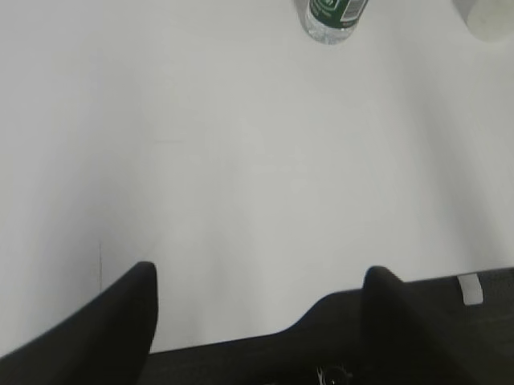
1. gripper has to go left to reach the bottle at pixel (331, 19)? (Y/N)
N
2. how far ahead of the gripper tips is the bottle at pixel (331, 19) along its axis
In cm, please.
Approx. 34.8cm.
